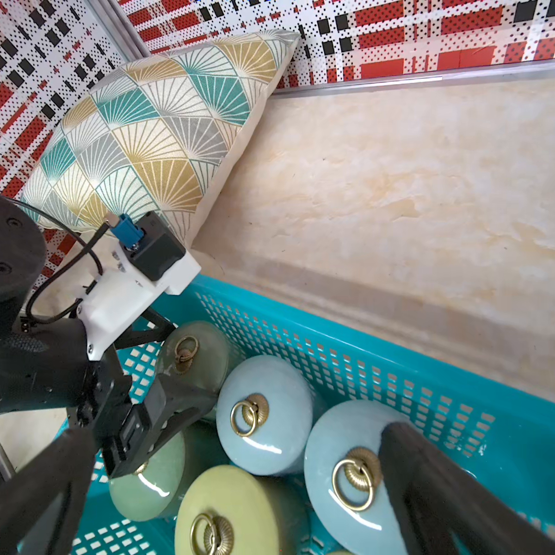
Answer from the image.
To get the fan-patterned pillow at column 145, row 147 onto the turquoise basket at column 543, row 459, is the required image direction down or up?
A: up B: down
Answer: B: down
Say the gripper slides left. Does it end up farther from the turquoise basket at column 543, row 459?
A: No B: Yes
Answer: B: Yes
From the camera's view, is the fan-patterned pillow at column 145, row 147 to the left of my hand?
A: No B: Yes
Answer: B: Yes
With the turquoise basket at column 543, row 459 as the destination, does the fan-patterned pillow at column 145, row 147 travel closer to the camera or farther from the camera?
A: closer B: farther
Answer: A: closer
